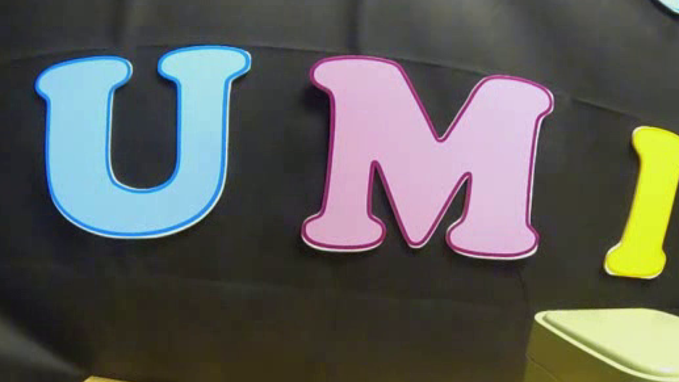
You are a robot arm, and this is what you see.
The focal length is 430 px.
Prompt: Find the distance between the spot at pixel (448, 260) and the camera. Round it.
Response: roughly 61 cm

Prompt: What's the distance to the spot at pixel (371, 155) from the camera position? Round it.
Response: roughly 59 cm

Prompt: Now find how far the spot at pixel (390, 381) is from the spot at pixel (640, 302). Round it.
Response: roughly 46 cm

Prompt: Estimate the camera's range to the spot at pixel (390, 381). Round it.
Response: roughly 63 cm

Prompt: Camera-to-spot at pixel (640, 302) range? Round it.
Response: roughly 54 cm

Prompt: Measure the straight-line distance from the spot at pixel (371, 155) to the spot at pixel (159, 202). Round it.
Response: roughly 31 cm

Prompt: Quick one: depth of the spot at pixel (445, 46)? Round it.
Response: roughly 59 cm

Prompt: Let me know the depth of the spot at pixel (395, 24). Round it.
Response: roughly 58 cm

